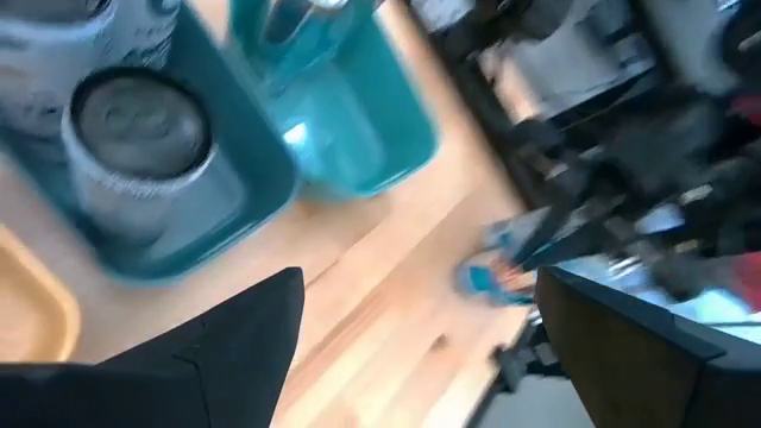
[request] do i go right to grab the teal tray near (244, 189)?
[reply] no
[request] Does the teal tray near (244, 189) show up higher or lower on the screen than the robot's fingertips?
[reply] higher
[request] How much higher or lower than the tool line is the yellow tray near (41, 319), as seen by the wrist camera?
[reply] 3 inches down
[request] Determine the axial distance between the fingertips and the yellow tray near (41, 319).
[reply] 4 inches
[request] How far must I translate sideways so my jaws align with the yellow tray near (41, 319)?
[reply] 9 inches left
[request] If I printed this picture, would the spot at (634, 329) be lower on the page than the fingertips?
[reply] yes
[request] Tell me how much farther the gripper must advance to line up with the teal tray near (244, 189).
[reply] 9 inches
